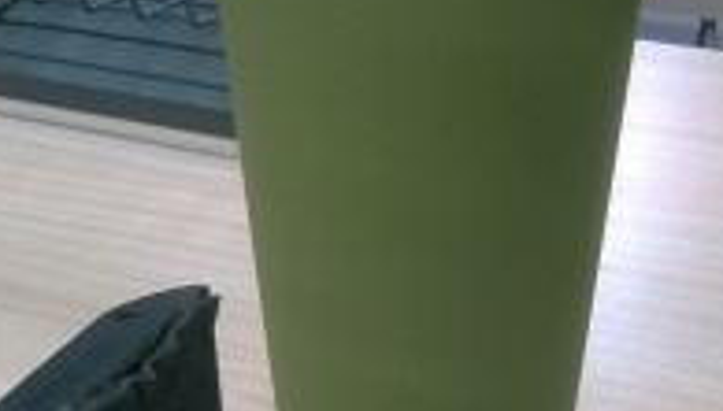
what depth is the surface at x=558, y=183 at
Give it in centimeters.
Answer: Its depth is about 13 cm.
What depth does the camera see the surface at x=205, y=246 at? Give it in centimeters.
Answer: It's 30 cm away.
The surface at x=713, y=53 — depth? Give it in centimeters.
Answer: The depth is 46 cm.
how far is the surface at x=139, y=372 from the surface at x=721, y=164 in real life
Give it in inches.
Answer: Best guess: 13 in.
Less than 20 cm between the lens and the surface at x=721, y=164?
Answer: No.
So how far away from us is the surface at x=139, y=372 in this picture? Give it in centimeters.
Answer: Depth: 8 cm.
